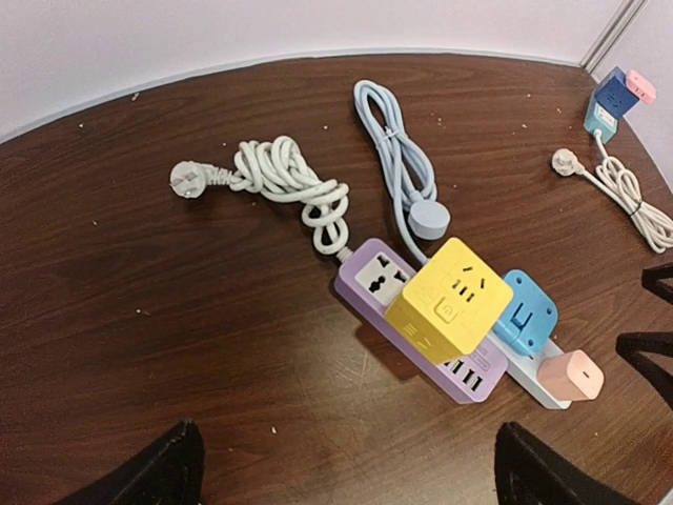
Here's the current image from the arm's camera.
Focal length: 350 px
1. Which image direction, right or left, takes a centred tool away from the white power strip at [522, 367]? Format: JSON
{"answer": "left"}
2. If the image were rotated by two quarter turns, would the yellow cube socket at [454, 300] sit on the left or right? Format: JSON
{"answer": "left"}
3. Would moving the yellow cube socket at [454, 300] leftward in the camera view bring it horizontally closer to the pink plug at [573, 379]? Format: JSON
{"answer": "no"}
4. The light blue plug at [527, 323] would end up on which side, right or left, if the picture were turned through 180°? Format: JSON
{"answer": "left"}
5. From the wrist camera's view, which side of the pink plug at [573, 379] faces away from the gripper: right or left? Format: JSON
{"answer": "right"}
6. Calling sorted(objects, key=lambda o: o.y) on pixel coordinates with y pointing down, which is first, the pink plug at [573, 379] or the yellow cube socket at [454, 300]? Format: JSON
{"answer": "the yellow cube socket"}
